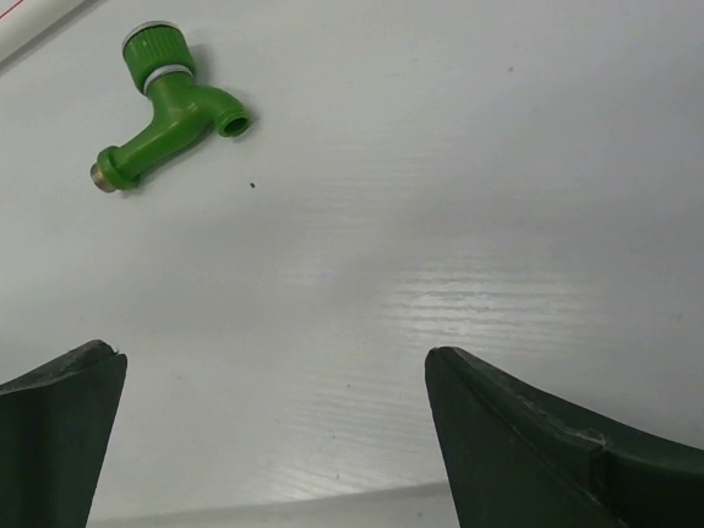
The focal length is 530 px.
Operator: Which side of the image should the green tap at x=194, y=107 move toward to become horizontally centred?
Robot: Right.
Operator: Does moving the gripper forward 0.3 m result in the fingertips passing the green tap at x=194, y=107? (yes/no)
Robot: Yes.
